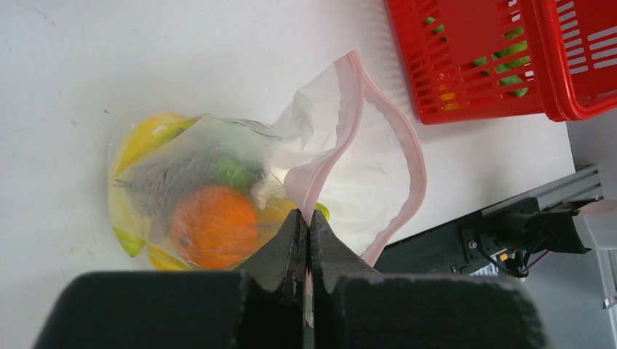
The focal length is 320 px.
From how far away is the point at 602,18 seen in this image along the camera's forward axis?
19.08 inches

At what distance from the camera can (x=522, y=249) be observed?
1.776 ft

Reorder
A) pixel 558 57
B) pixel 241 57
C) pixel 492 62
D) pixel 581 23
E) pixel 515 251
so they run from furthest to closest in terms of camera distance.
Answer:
pixel 515 251 → pixel 581 23 → pixel 241 57 → pixel 492 62 → pixel 558 57

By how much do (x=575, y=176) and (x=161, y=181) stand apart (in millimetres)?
784

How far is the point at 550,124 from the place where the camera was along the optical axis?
2.091 feet

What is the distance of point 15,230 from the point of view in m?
0.342

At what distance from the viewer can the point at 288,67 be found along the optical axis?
17.92 inches

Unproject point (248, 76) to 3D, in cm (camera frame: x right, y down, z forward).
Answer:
(-8.8, -13.2, 43.6)

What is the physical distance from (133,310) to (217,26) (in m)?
0.461

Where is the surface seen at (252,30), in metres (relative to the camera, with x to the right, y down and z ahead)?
(-0.083, -0.199, 0.442)

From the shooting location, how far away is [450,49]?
40.5 cm

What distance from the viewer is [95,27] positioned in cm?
37.9

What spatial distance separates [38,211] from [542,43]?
1.787ft

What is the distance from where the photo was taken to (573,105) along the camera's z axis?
0.295m

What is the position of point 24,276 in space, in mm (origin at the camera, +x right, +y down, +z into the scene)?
(-313, 113, 342)

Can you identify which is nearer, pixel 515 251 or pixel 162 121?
pixel 162 121

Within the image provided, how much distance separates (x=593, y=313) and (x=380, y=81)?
2.264 ft

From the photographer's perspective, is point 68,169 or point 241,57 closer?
point 68,169

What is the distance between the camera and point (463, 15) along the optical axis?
0.374 metres

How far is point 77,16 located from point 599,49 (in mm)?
732

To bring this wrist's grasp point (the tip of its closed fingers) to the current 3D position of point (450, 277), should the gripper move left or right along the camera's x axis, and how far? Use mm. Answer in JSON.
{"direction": "right", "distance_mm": 16}

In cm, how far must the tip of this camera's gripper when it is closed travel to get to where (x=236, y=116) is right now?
31.1

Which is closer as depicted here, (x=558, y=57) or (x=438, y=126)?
(x=558, y=57)

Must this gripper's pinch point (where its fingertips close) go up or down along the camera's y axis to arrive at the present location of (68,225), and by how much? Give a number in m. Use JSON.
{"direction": "down", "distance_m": 0.041}

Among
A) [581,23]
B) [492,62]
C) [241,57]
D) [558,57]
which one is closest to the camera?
[558,57]

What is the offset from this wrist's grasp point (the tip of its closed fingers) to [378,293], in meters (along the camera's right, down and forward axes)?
(0.008, -0.006, -0.116)

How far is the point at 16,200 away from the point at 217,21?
0.316 meters
